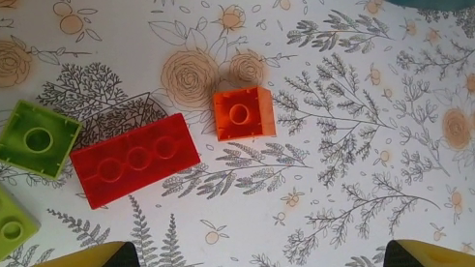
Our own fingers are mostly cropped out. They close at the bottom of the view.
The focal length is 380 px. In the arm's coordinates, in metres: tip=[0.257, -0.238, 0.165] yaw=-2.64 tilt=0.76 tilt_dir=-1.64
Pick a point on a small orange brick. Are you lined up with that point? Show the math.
Small orange brick: pixel (243, 113)
Going straight down, the gripper lands at: (145, 216)
Offset right in the picture ≈ 0.055 m
Offset up in the picture ≈ 0.063 m
Picture right, in the arm's axes = (cos(yaw), sin(yaw)) = (cos(-2.64), sin(-2.64)) = (-0.877, -0.481)
Picture up, in the arm's axes = (-sin(yaw), cos(yaw)) = (0.481, -0.877)
Move = offset right × picture right + offset up × picture up = 0.055 × (-0.877, -0.481) + 0.063 × (0.481, -0.877) = (-0.018, -0.082) m
New position = tip + move = (0.257, -0.238) + (-0.018, -0.082) = (0.239, -0.320) m
Length of the move = √((-0.018)² + (-0.082)²) = 0.084 m
Lined up (within 0.02 m)? 0.084 ≥ 0.02, so no
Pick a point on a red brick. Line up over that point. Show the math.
Red brick: pixel (135, 162)
Going straight down, the gripper lands at: (145, 216)
Offset right in the picture ≈ -0.010 m
Offset up in the picture ≈ 0.032 m
Picture right, in the arm's axes = (cos(yaw), sin(yaw)) = (cos(-2.64), sin(-2.64)) = (-0.877, -0.481)
Picture up, in the arm's axes = (-sin(yaw), cos(yaw)) = (0.481, -0.877)
Move = offset right × picture right + offset up × picture up = -0.010 × (-0.877, -0.481) + 0.032 × (0.481, -0.877) = (0.024, -0.023) m
New position = tip + move = (0.257, -0.238) + (0.024, -0.023) = (0.281, -0.261) m
Length of the move = √(0.024² + (-0.023)²) = 0.033 m
Lined up to begin with (within 0.02 m)? 0.033 ≥ 0.02, so no
